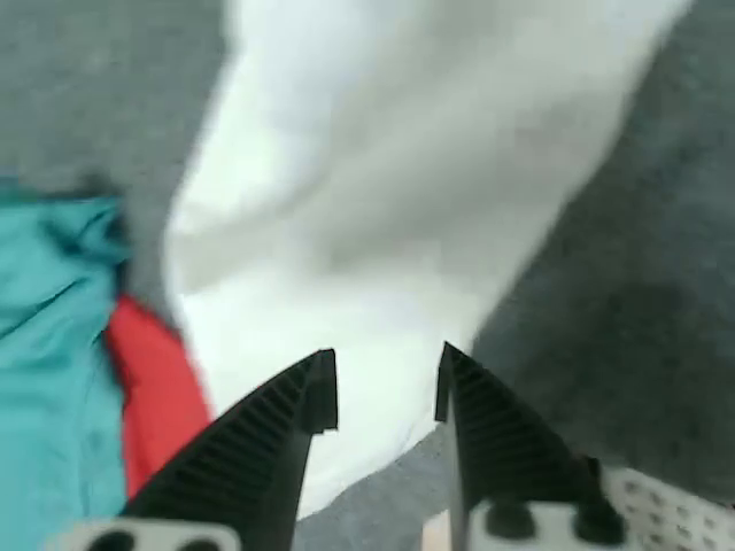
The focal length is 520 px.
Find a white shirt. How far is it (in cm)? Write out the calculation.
Position in the image: (403, 172)
Opposite edges: (217, 84), (518, 274)
Span in pixels = √((518 − 217)² + (274 − 84)²) = 356 px
Physical span ≈ 14.8 cm
Depth = focal length × physical span ÷ span in pixels = 520 × 14.8 ÷ 356 = 21.6 cm
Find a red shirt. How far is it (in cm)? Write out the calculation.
Position in the image: (155, 390)
Opposite edges: (124, 397), (202, 386)
Span in pixels = √((202 − 124)² + (397 − 386)²) = 79 px
Physical span ≈ 3.8 cm
Depth = focal length × physical span ÷ span in pixels = 520 × 3.8 ÷ 79 = 25.0 cm
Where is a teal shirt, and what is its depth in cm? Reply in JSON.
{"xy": [46, 346], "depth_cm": 22.4}
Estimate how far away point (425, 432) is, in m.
0.227
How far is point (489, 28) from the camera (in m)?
0.197
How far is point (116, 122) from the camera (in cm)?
22.8
